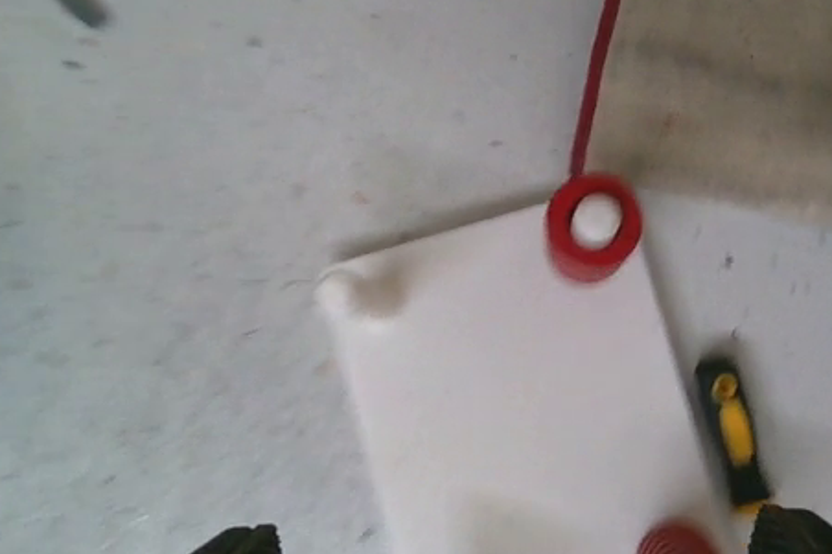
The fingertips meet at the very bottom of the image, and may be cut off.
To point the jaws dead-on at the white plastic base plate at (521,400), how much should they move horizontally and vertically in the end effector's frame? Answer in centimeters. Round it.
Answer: Right by 1 centimeter, down by 8 centimeters.
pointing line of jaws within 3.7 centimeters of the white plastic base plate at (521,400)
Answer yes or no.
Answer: No.
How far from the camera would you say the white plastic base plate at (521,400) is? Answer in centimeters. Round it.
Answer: 27 centimeters.
